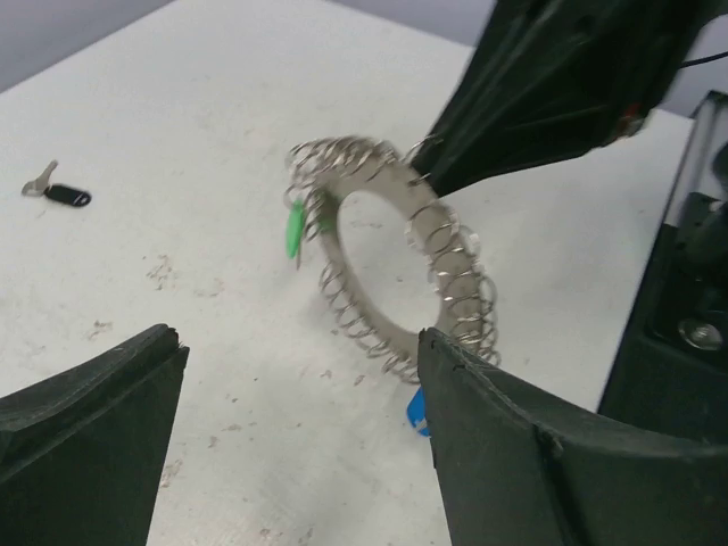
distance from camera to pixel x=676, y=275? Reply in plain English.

Along the camera's viewing axis, pixel x=676, y=275 is 17.8 inches out.

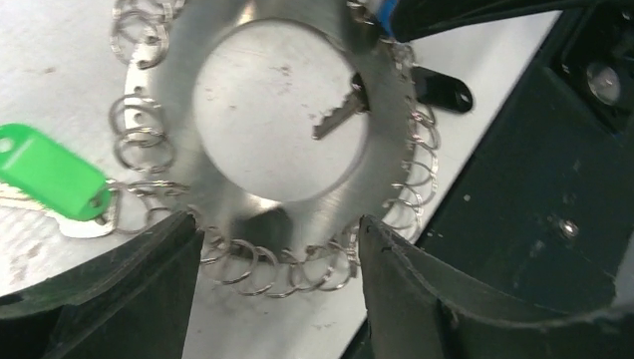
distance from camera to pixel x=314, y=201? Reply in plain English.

Along the camera's viewing axis, pixel x=314, y=201 is 8.0 inches out.

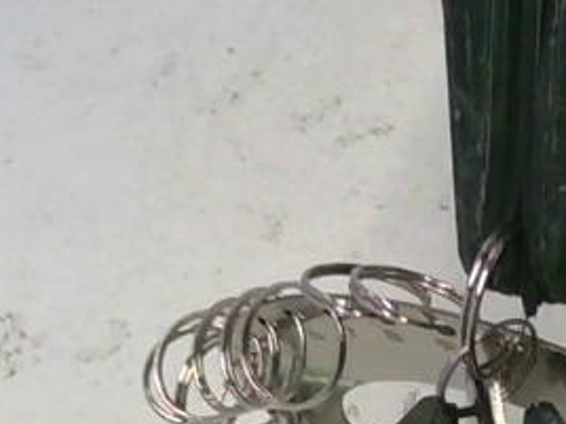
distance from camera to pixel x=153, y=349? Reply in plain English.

Along the camera's viewing axis, pixel x=153, y=349 is 16.2 inches out.

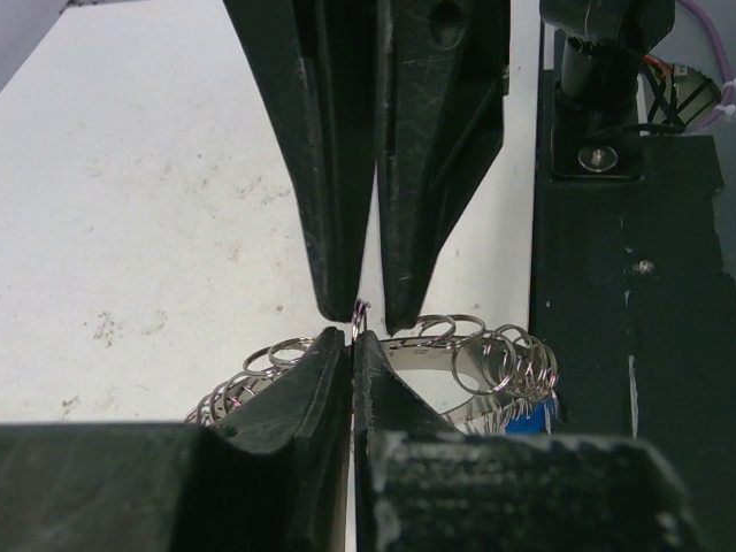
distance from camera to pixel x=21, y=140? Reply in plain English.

Along the camera's viewing axis, pixel x=21, y=140 is 24.0 inches out.

